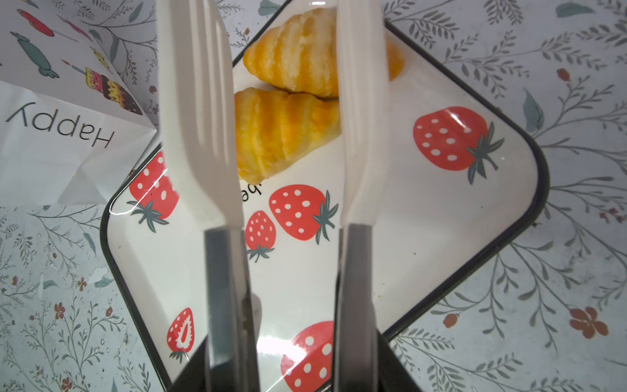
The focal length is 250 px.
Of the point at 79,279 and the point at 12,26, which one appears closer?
the point at 12,26

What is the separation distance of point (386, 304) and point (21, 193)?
335 mm

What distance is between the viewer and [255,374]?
6.3 centimetres

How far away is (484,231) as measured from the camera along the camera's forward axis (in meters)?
0.20

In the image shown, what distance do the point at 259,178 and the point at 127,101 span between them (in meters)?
0.18

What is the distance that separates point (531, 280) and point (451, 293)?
0.05 meters

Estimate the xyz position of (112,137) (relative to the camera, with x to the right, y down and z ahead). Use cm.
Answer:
(-20.4, -5.6, 23.7)

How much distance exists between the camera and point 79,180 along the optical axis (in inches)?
9.39

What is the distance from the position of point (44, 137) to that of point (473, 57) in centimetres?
36.5

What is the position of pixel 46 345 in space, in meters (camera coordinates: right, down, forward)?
(-0.326, 0.169, 0.293)

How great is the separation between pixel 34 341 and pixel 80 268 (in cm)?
10.8

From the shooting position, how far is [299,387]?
214 millimetres

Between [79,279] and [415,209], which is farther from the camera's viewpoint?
[79,279]

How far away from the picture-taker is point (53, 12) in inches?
10.69

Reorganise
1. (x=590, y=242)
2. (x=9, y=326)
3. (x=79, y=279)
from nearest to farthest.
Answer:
(x=590, y=242) → (x=79, y=279) → (x=9, y=326)

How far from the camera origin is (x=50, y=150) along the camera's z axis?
0.20 m

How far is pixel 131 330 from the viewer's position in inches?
10.46

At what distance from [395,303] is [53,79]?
1.093 feet

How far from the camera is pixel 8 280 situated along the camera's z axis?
1.047 ft

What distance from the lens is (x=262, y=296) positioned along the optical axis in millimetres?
232

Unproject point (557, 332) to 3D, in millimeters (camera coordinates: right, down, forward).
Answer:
(162, 85, 187)

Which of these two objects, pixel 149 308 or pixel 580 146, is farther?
pixel 149 308

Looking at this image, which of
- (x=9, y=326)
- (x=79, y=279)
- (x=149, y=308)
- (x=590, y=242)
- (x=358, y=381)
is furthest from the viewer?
(x=9, y=326)
